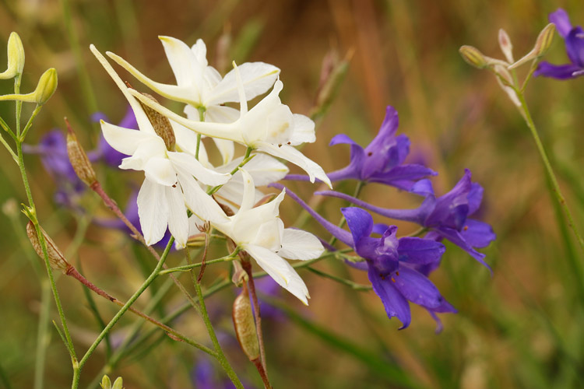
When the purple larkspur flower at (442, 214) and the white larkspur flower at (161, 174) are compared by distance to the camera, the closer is the white larkspur flower.
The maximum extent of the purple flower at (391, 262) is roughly 3.6 centimeters.
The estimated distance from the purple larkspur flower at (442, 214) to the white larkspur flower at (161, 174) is 5.1 centimeters.
